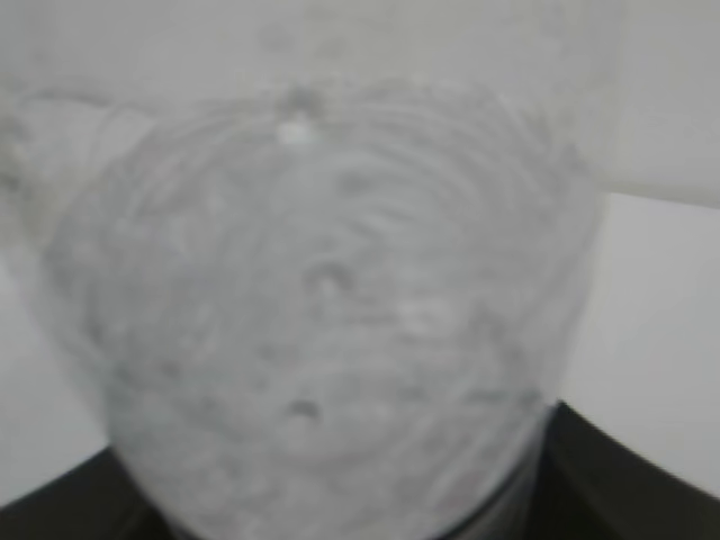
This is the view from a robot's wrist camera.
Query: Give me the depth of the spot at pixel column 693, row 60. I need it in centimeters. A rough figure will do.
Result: 35 centimeters
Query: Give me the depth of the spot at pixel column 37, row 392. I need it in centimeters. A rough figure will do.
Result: 31 centimeters
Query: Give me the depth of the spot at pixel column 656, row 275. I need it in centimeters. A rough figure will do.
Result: 34 centimeters
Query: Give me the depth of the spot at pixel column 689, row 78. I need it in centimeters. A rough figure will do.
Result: 36 centimeters
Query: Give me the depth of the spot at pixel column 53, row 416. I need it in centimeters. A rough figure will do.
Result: 29 centimeters
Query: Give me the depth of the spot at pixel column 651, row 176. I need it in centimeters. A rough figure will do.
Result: 40 centimeters
